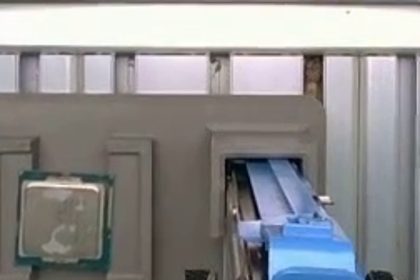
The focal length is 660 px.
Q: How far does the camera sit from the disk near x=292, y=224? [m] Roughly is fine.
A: 0.15 meters
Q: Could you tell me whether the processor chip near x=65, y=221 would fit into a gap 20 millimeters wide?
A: Nope
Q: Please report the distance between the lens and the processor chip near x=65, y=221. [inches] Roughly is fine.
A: 10 inches
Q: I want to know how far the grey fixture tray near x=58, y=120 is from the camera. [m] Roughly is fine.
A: 0.27 meters
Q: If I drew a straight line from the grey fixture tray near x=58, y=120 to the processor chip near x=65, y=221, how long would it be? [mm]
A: 40 millimeters
